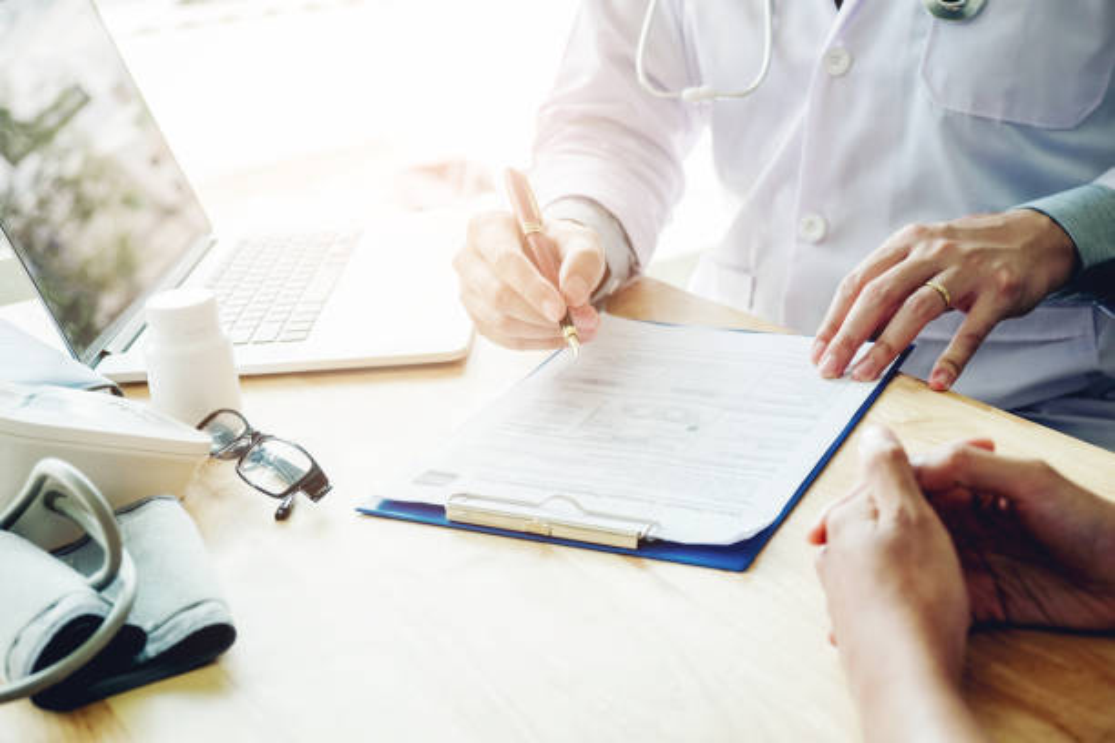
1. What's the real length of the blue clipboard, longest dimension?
~11.3 inches
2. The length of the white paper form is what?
~11.5 inches
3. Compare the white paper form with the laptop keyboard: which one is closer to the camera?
The white paper form
